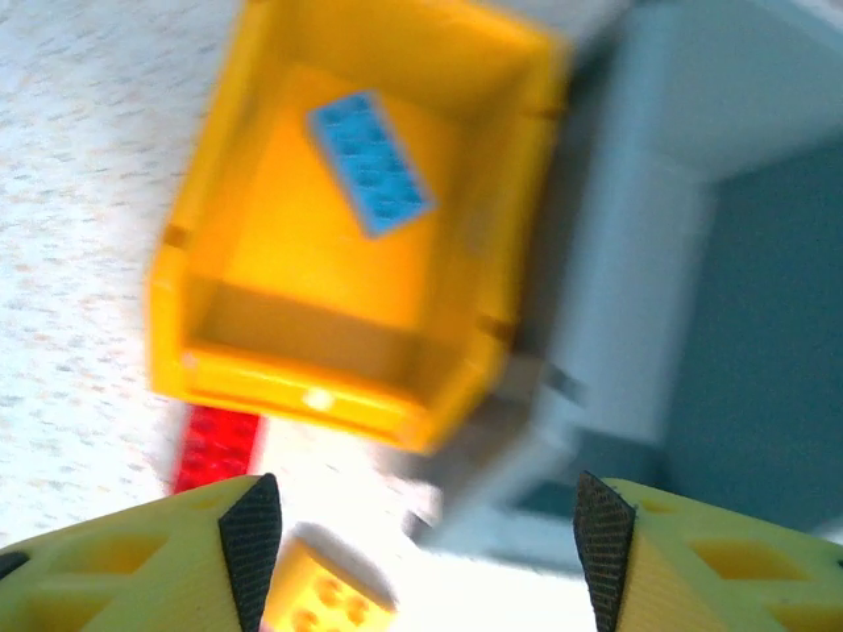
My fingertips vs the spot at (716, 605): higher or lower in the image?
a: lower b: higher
b

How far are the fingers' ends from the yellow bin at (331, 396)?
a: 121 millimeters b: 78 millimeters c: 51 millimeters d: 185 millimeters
a

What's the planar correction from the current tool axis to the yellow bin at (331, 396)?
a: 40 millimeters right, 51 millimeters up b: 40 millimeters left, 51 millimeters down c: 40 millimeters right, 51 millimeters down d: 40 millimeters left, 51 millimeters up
b

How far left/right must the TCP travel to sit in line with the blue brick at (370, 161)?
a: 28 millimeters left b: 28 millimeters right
a

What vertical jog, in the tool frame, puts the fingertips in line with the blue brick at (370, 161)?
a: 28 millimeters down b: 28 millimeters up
b

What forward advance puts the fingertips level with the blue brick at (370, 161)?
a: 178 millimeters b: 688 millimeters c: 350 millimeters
a

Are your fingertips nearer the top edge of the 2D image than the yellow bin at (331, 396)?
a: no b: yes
a

